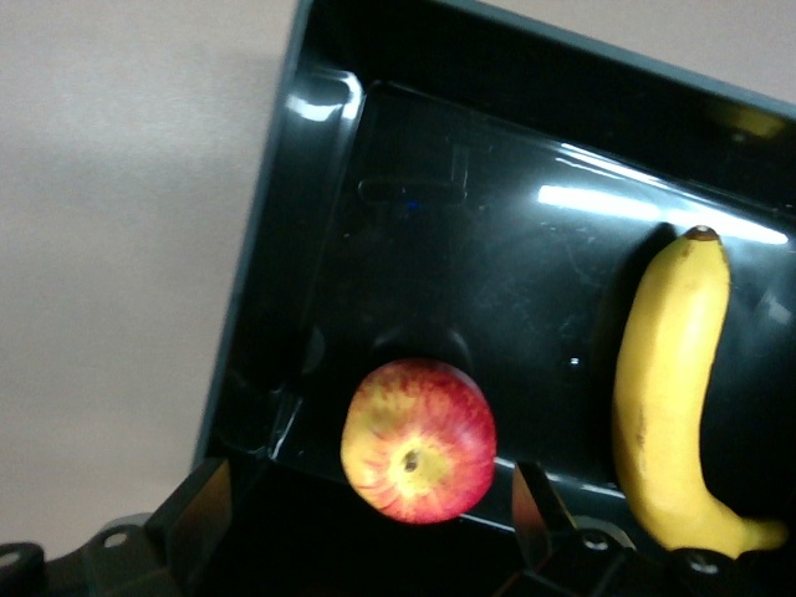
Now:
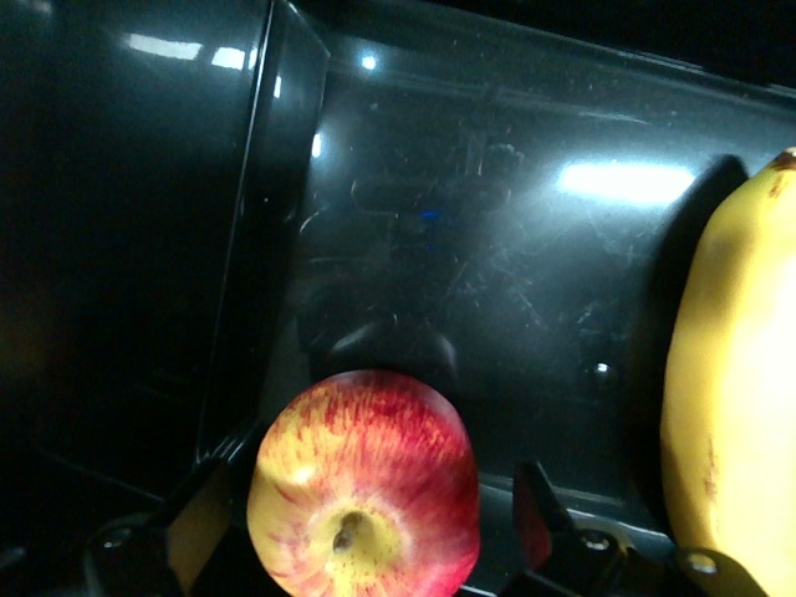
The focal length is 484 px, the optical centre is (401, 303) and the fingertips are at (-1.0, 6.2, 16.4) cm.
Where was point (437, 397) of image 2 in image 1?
[465, 376]
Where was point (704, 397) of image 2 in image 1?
[639, 380]
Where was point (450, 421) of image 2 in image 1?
[477, 391]
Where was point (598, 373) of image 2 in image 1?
[572, 365]
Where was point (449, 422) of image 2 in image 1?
[477, 392]
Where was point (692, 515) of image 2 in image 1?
[627, 457]
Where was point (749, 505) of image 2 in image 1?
[662, 450]
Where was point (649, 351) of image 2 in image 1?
[606, 350]
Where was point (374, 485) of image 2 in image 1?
[434, 429]
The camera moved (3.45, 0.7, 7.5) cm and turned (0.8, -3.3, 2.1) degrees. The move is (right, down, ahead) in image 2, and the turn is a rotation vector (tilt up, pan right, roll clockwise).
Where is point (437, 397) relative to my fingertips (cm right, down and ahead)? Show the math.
Same point in image 1: (465, 376)
Lens distortion: small
Corrected for the turn = (465, 376) rotated by (-0.8, 3.3, -2.1) degrees = (497, 381)
Disparity in x = 497 − 437 = 60 px
Pixels from centre = 497 − 401 = 96 px
Depth = (focal length × move right − pixels from centre × move ahead) / disparity = (484 × 3.45 − 96 × 7.5) / 60 = (1669.8 − 720) / 60 = 949.8 / 60 = 15.8 cm
Right of the camera = (x − centre x) × depth / focal length = (437 − 401) × 15.8 / 484 = 1.2 cm
Down from the camera = (y − centre y) × depth / focal length = (397 − 303) × 15.8 / 484 = 3.1 cm
From the fingertips = (right, down, depth) − fingertips = (1.2, 3.1, 15.8) − (-1.0, 6.2, 16.4) = (2.2, -3.1, -0.6) cm
Between the fingers? no
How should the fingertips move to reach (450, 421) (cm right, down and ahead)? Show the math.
Same point in image 1: (477, 391)
Lens distortion: small
Corrected for the turn = (477, 391) rotated by (-0.8, 3.3, -2.1) degrees = (509, 396)
Disparity in x = 509 − 450 = 59 px
Pixels from centre = 509 − 401 = 108 px
Depth = (focal length × move right − pixels from centre × move ahead) / disparity = (484 × 3.45 − 108 × 7.5) / 59 = (1669.8 − 810) / 59 = 859.8 / 59 = 14.6 cm
Right of the camera = (x − centre x) × depth / focal length = (450 − 401) × 14.6 / 484 = 1.5 cm
Down from the camera = (y − centre y) × depth / focal length = (421 − 303) × 14.6 / 484 = 3.6 cm
From the fingertips = (right, down, depth) − fingertips = (1.5, 3.6, 14.6) − (-1.0, 6.2, 16.4) = (2.5, -2.6, -1.8) cm
Between the fingers? no
